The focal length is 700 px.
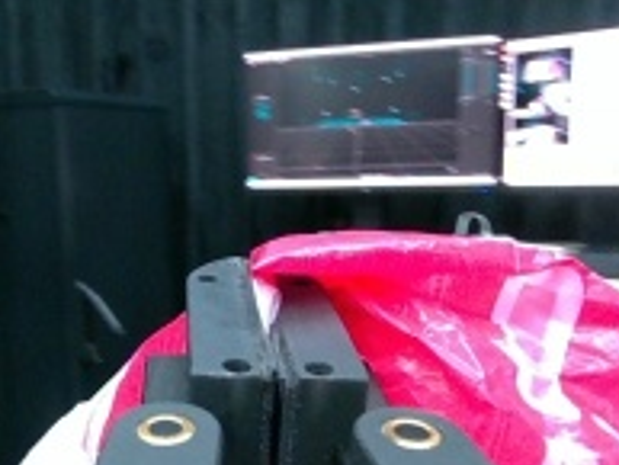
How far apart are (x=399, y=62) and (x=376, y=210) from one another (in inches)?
14.70

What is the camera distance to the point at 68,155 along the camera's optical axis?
1.49m

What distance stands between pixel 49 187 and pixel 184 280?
0.71 metres

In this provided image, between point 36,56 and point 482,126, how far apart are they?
138.4cm

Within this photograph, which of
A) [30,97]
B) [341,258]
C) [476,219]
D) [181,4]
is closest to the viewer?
[341,258]

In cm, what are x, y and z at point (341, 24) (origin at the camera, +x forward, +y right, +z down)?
(198.2, 7.7, -56.8)

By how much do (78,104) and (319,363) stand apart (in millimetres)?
1574

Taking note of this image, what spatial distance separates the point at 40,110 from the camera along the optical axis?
1.46 m

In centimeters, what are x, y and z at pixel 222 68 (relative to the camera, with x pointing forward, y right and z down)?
(206.6, -26.1, -48.0)

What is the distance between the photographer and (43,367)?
1.51 meters

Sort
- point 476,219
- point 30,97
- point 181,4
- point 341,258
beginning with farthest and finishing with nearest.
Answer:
point 181,4, point 476,219, point 30,97, point 341,258

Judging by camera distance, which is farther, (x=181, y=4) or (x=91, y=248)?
(x=181, y=4)

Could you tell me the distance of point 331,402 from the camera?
7.9cm

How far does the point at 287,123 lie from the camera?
1.80 meters

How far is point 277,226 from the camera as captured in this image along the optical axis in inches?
81.88

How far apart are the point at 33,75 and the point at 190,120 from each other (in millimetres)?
566

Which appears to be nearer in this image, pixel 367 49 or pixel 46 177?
pixel 46 177

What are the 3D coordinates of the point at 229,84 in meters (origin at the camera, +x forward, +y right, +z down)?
(2.066, -0.242, -0.432)

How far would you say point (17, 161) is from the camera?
148.2cm

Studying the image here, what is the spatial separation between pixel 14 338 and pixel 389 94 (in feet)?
3.49

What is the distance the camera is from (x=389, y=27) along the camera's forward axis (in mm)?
1961

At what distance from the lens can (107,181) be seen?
1662 millimetres
